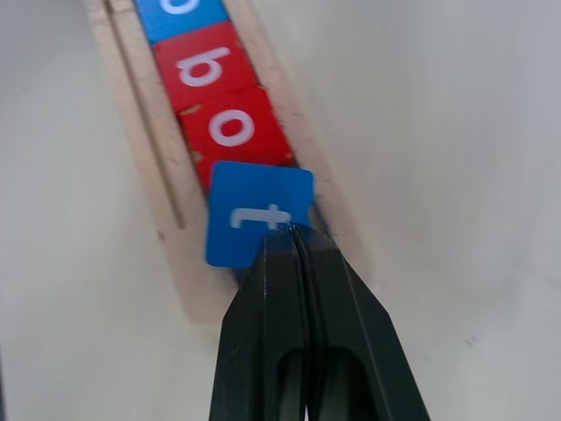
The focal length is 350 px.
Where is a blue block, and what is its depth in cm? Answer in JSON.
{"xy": [254, 197], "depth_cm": 10.3}
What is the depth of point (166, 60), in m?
0.12
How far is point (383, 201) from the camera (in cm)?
11.7
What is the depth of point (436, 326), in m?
0.11
